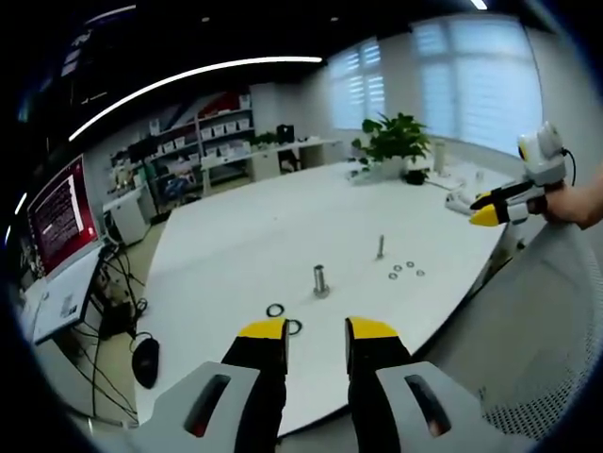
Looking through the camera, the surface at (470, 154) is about 1.62 m away.
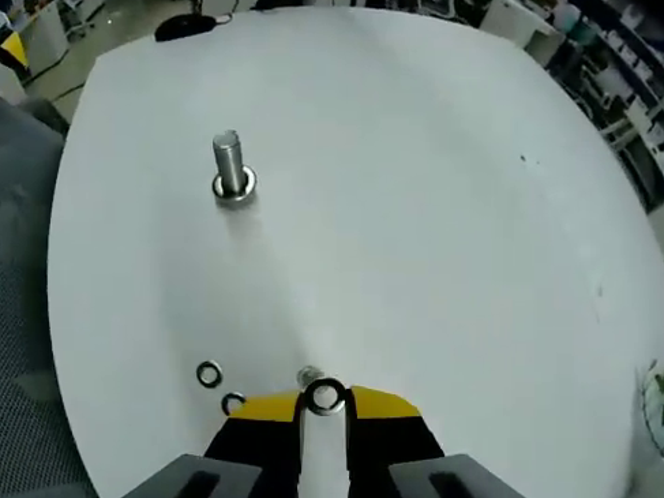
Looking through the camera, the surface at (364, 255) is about 0.23 m away.
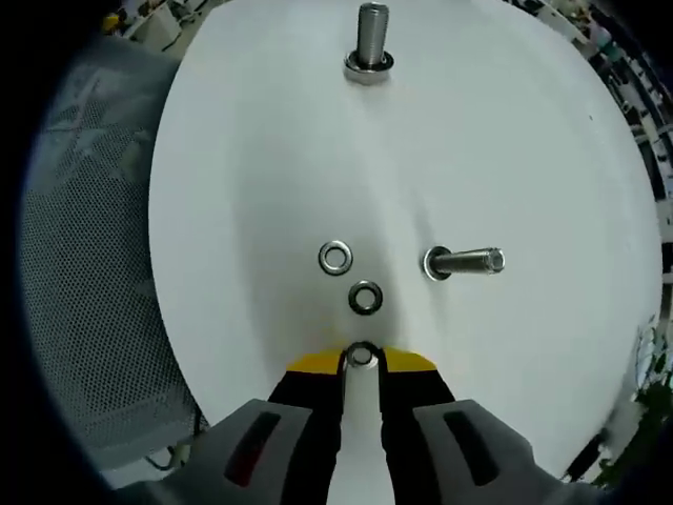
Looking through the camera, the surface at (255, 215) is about 0.13 m away.
